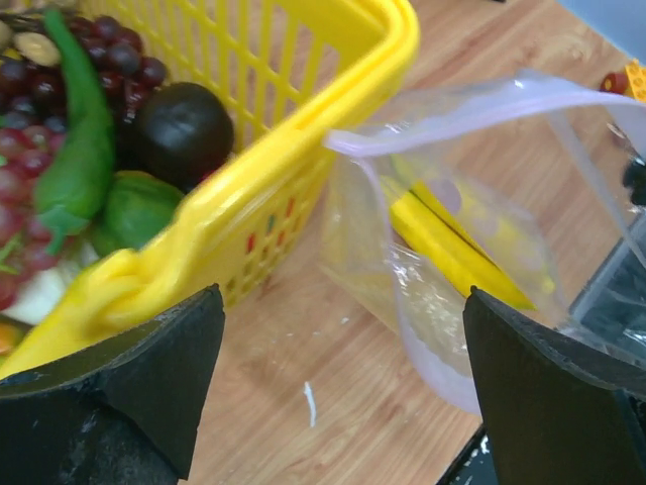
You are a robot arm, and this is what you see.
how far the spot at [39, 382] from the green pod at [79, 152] My estimate is 20.2 centimeters.
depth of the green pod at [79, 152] Estimated at 24.2 centimeters.
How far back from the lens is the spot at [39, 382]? 7.3 centimeters, roughly.
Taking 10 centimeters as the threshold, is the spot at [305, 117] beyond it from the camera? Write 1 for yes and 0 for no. 1
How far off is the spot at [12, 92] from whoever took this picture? It's about 29.9 centimeters away.
